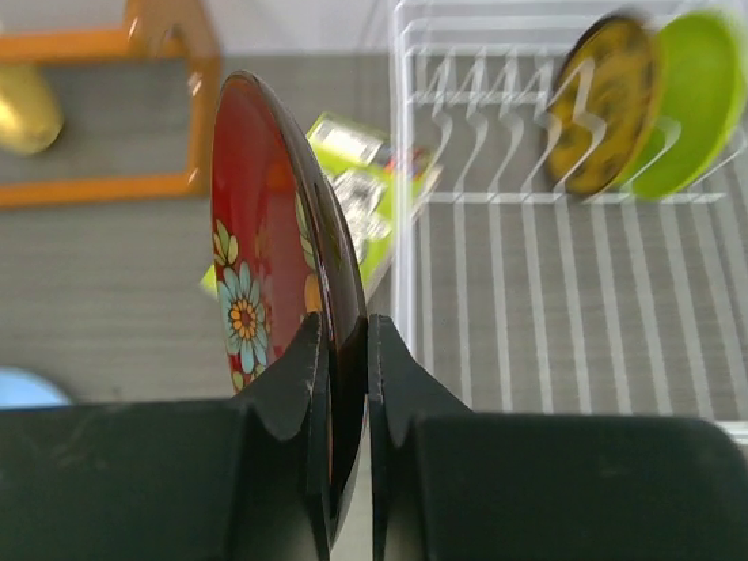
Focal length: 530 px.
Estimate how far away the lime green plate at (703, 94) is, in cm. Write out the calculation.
Real span: about 14.3 cm
Edge pixels: (667, 196), (719, 9)
Span in pixels = sqrt((719 - 667)^2 + (196 - 9)^2) = 194 px
Depth = focal length * real span / span in pixels = 530 * 14.3 / 194 = 39.1 cm
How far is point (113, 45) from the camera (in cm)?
37.3
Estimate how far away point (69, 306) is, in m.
0.471
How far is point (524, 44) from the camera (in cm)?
54.3
